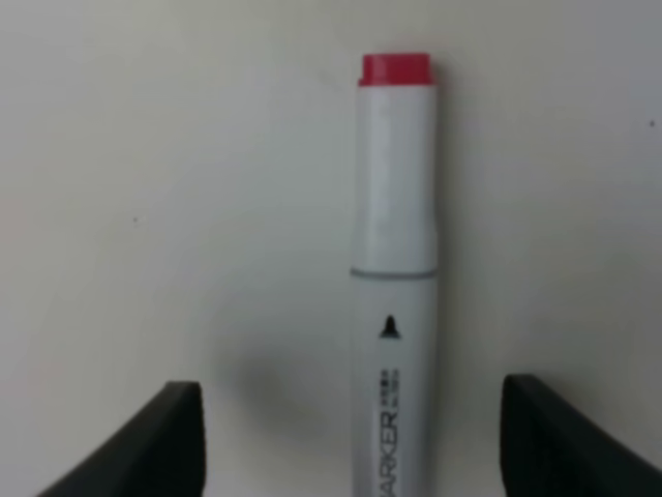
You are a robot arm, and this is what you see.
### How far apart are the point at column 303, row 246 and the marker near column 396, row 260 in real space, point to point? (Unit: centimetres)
2.5

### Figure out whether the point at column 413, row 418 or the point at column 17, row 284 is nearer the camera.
point at column 413, row 418

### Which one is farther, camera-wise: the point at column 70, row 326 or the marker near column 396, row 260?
point at column 70, row 326

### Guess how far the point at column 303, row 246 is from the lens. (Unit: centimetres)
13.1

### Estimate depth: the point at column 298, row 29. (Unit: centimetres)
12.0

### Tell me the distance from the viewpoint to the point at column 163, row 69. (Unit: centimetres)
12.5

